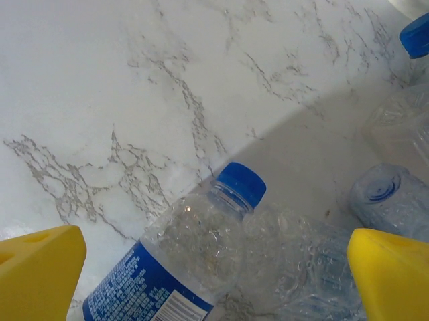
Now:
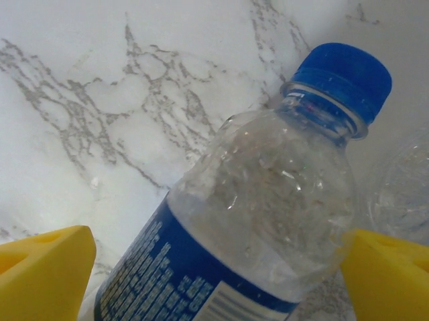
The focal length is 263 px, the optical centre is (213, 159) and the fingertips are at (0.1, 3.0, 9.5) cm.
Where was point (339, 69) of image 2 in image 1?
[240, 179]
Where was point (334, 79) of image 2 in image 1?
[237, 183]
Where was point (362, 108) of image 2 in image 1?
[251, 200]
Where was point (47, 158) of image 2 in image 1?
[42, 218]
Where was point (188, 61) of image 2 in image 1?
[152, 155]
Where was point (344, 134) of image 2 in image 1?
[242, 211]
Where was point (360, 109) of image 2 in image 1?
[249, 200]
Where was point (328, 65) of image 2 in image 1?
[235, 175]
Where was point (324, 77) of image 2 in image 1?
[233, 181]
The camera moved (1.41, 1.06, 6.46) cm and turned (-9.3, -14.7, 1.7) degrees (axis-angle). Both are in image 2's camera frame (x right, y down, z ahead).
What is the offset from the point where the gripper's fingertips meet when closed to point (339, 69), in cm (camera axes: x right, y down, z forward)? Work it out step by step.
In image 1: (240, 179)
Lens distortion: small
With the camera's turn undone = (240, 179) rotated by (9.3, 14.7, -1.7) degrees = (312, 134)
Shift in y = 134 - 69 = 65 px
Pixels from centre = 134 - 159 = -25 px
Depth = (focal length * move down - pixels from centre * move ahead) / shift = (263 * 1.06 - (-25) * 6.46) / 65 = (278.78 - (-161.5)) / 65 = 440.28 / 65 = 6.8 cm
Right of the camera = (x - centre x) * depth / focal length = (339 - 213) * 6.8 / 263 = 3.3 cm
Down from the camera = (y - centre y) * depth / focal length = (69 - 159) * 6.8 / 263 = -2.3 cm
Offset = (right, down, depth) - fingertips = (3.3, -2.3, 6.8) - (0.1, 3.0, 9.5) = (3.2, -5.3, -2.7) cm
Between the fingers? no
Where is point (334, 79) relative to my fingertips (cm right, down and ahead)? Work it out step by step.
In image 1: (237, 183)
Lens distortion: small
With the camera's turn undone = (237, 183) rotated by (9.3, 14.7, -1.7) degrees = (308, 138)
Shift in y = 138 - 79 = 59 px
Pixels from centre = 138 - 159 = -21 px
Depth = (focal length * move down - pixels from centre * move ahead) / shift = (263 * 1.06 - (-21) * 6.46) / 59 = (278.78 - (-135.66)) / 59 = 414.44 / 59 = 7.0 cm
Right of the camera = (x - centre x) * depth / focal length = (334 - 213) * 7.0 / 263 = 3.2 cm
Down from the camera = (y - centre y) * depth / focal length = (79 - 159) * 7.0 / 263 = -2.1 cm
Offset = (right, down, depth) - fingertips = (3.2, -2.1, 7.0) - (0.1, 3.0, 9.5) = (3.1, -5.1, -2.5) cm
Between the fingers? no
